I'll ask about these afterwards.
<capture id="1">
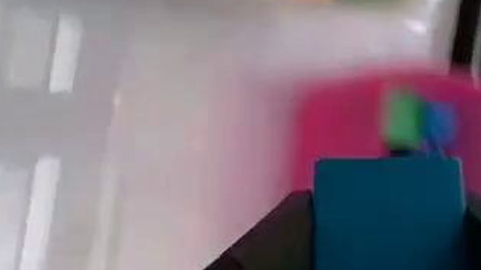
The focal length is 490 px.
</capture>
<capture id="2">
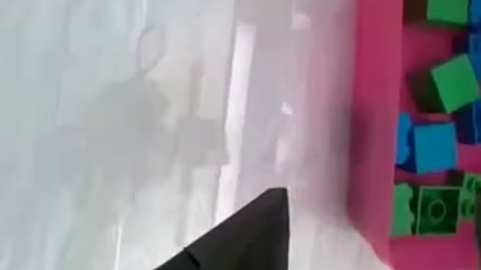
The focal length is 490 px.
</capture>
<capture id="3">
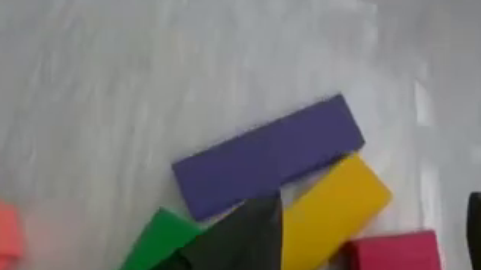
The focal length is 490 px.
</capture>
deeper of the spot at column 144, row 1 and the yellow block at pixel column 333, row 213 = spot at column 144, row 1
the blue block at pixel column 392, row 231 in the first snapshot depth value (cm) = 8.6
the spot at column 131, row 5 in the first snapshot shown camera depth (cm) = 21.1
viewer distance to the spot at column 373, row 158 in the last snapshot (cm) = 21.1
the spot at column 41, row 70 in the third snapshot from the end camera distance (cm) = 19.7
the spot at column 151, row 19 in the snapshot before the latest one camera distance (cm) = 28.5
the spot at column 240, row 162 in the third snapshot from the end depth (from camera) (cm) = 24.7
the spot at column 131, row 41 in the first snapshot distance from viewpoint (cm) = 21.2
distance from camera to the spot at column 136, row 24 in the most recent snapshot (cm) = 23.4
